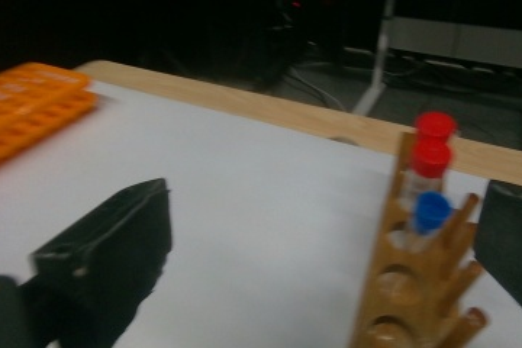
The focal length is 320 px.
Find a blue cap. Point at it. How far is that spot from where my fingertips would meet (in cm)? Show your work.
Where the fingertips would meet: pixel (314, 192), depth ≈ 11.2 cm
Blue cap: pixel (434, 209), depth ≈ 14.7 cm
Forward = object depth - fingertip depth = 14.7 - 11.2 = 3.5 cm
Right of the fingertips ≈ 5.9 cm
Down from the fingertips ≈ 1.0 cm
Distance = √(forward² + right² + down²) = √(3.5² + 5.9² + 1.0²) = 6.9 cm
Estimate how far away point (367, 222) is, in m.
0.294
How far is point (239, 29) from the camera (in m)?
1.482
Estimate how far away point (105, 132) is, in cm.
41.3
